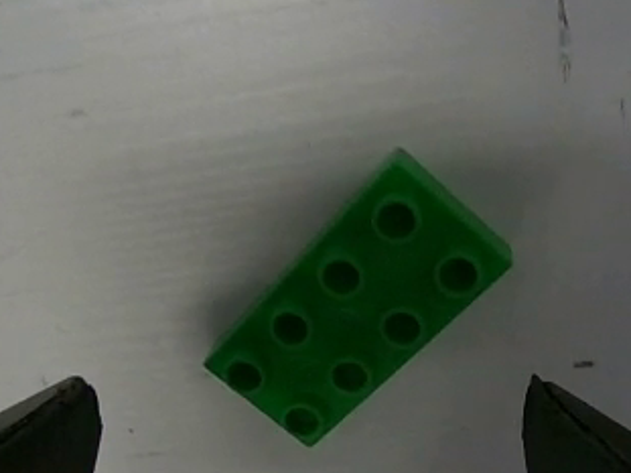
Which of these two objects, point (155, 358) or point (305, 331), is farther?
point (155, 358)

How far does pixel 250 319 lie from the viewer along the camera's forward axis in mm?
167

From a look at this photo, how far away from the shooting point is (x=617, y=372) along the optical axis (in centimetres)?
17.1

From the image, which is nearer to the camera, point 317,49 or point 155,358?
point 317,49

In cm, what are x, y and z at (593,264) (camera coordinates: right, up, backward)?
(5.8, -0.6, -16.3)

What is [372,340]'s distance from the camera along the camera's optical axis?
16.2cm

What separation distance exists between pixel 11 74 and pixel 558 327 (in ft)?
0.415

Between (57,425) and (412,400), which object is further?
(412,400)

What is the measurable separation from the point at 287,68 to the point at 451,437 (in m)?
0.092

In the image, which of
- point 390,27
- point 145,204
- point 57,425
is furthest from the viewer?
point 145,204

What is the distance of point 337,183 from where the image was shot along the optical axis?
166mm

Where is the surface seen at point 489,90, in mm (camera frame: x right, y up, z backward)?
(33, 28, -154)

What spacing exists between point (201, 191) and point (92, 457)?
0.059 metres

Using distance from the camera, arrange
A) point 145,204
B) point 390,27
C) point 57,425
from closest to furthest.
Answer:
point 57,425
point 390,27
point 145,204

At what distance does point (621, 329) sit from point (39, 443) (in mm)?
118

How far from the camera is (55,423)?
0.128m

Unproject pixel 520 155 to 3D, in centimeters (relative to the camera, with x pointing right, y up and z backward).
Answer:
(4.0, 1.6, -15.7)

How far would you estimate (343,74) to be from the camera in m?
0.157

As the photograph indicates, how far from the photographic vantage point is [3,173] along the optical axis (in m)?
0.177

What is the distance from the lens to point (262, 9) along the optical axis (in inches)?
6.13

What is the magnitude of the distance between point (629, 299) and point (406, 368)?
0.050m

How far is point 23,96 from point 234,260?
0.181ft

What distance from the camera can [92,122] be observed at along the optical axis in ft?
0.556
